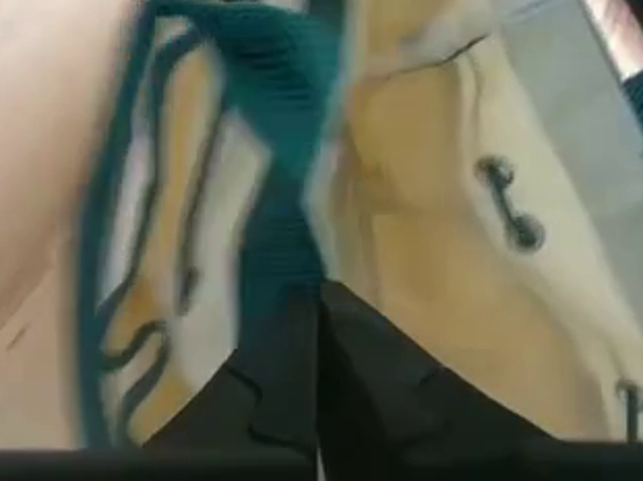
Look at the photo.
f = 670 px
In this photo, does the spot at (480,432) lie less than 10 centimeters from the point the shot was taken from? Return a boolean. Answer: True
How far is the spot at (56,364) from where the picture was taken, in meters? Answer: Approx. 0.214 meters.
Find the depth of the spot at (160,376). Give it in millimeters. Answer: Approx. 230 millimeters.
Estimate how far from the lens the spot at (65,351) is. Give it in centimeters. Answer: Approx. 21.6 centimeters.
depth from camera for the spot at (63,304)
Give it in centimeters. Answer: Approx. 21.6 centimeters.
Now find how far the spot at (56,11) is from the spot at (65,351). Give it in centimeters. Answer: Approx. 11.6 centimeters.
